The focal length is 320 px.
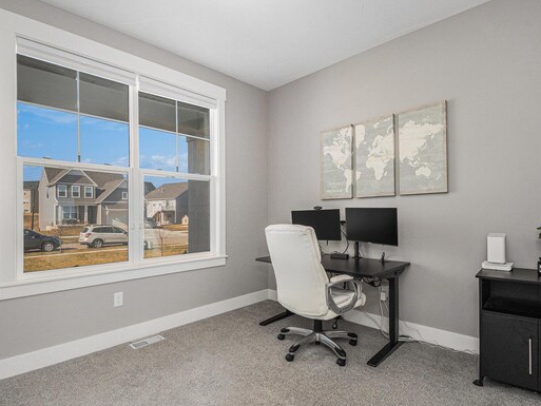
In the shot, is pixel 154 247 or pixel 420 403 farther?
pixel 154 247

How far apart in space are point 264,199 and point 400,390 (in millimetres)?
2786

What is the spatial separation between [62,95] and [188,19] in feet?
4.16

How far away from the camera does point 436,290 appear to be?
2918 millimetres

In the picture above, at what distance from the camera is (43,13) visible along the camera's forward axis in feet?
8.47

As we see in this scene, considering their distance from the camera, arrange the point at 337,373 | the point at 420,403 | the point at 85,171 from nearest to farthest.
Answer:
the point at 420,403 < the point at 337,373 < the point at 85,171

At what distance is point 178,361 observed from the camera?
2610 millimetres

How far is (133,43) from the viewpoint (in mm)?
3135

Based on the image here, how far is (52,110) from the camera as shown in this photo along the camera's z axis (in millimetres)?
2698

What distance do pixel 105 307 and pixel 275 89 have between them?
10.9 feet

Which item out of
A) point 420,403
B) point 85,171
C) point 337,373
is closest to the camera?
point 420,403

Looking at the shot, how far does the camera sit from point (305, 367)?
2.50m

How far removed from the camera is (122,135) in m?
3.11

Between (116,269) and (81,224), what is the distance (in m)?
0.51

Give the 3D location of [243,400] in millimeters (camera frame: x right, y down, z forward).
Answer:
(-177, 1267, 2068)

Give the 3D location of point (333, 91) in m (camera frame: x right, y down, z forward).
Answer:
(0.72, -1.28, 3.72)

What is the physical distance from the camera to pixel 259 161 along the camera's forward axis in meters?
4.38

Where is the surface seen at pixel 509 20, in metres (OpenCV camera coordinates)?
(1.88, -1.43, 2.57)

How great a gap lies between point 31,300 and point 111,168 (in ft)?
4.12

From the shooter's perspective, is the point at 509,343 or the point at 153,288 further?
the point at 153,288

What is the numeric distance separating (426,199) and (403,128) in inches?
28.1

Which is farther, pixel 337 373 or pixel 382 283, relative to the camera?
pixel 382 283

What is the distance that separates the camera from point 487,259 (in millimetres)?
2515
